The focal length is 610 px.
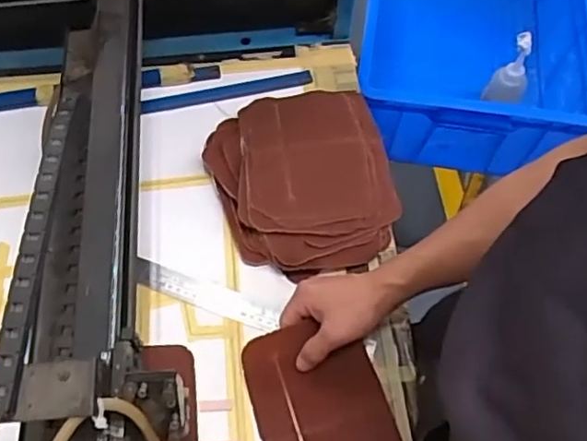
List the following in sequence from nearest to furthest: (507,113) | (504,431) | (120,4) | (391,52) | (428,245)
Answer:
(504,431) < (428,245) < (120,4) < (507,113) < (391,52)

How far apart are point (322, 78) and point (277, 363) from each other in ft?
1.23

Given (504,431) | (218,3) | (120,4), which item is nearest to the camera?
(504,431)

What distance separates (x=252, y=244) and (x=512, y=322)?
1.192 feet

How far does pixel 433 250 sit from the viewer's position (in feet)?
1.95

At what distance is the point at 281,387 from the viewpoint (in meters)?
0.66

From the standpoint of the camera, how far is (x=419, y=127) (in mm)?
945

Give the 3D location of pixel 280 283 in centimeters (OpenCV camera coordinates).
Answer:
(-1.7, 6.8, 70.1)

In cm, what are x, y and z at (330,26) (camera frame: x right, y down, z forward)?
(5.2, -27.7, 85.4)

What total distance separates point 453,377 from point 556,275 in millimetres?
130

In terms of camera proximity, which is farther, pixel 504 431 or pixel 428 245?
pixel 428 245

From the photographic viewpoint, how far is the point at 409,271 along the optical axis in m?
0.60

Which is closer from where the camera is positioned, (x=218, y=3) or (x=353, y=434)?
(x=353, y=434)

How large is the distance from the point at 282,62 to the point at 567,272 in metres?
0.56

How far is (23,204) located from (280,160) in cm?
32.3

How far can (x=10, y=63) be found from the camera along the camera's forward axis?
0.83m

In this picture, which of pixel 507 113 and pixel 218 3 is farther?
pixel 507 113

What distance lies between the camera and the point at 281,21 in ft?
2.77

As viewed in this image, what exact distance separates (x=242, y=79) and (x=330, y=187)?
0.713ft

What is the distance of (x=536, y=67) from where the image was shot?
119.4 cm

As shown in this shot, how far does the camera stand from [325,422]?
25.24 inches

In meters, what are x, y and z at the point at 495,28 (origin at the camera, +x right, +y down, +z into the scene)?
(0.410, -0.397, 1.262)

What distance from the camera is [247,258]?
0.71 metres
